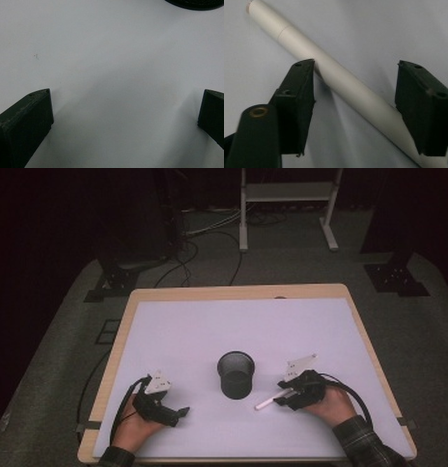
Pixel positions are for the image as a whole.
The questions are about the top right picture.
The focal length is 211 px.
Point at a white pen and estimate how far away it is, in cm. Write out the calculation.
Location: (324, 61)
Endpoints: (341, 98), (358, 79)
Size in the image = sqrt((358 - 341)^2 + (98 - 79)^2) = 25 px
Physical size ≈ 1.2 cm
Distance from the camera = focal length * physical size / size in the image = 211 * 1.2 / 25 = 10.1 cm
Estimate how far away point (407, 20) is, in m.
0.125
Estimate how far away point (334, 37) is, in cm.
12.1
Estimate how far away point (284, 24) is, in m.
0.114
